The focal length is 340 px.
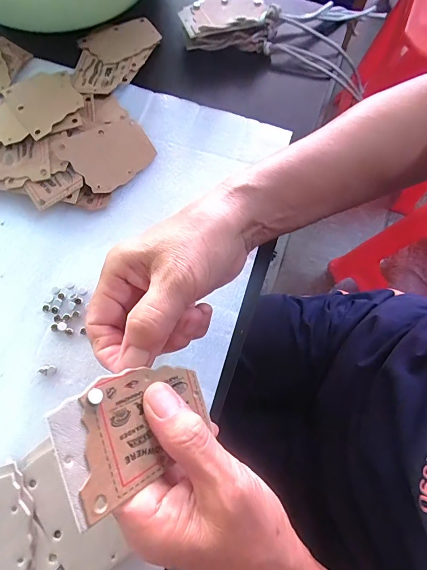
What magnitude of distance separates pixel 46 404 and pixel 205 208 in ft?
0.61

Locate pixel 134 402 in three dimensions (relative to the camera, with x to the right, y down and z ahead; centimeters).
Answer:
(-4.0, 6.0, 17.5)

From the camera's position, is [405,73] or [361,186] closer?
[361,186]

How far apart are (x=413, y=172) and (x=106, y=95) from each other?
281 mm

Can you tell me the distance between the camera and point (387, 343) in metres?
0.36

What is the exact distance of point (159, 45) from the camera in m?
0.37

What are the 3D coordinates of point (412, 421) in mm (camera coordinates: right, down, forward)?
(160, 111, 278)

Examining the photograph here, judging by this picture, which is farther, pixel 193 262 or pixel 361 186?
pixel 361 186

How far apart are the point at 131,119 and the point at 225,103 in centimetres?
14.4

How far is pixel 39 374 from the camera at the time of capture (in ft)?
0.86

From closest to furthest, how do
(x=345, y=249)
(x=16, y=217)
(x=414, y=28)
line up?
(x=16, y=217) < (x=414, y=28) < (x=345, y=249)

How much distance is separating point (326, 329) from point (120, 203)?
0.958ft

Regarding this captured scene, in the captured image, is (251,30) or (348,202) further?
(251,30)

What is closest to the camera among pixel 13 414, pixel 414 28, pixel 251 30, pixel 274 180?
pixel 274 180

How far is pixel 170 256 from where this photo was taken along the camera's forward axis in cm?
19.2

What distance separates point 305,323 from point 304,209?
223 millimetres

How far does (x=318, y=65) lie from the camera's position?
1.169ft

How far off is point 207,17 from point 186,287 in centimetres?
31.4

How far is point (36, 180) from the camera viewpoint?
29.2cm

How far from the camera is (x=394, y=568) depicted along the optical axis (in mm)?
275

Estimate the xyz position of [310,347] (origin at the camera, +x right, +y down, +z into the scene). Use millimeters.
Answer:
(121, 78, 431)

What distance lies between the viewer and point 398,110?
0.842 ft

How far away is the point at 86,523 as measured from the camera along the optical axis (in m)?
0.14
